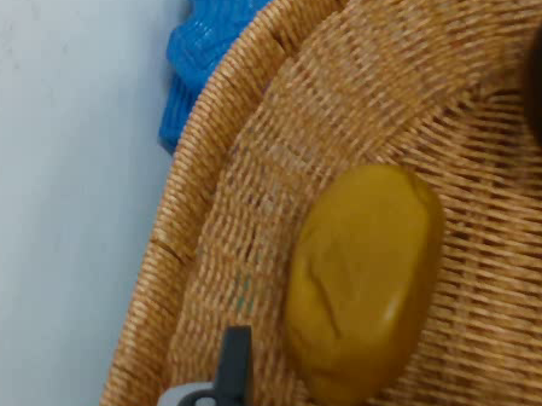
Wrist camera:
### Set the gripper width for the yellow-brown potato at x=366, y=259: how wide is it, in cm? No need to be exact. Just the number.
5

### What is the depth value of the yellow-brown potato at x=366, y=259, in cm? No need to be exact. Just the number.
26

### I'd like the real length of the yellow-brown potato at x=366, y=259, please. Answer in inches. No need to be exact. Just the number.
4

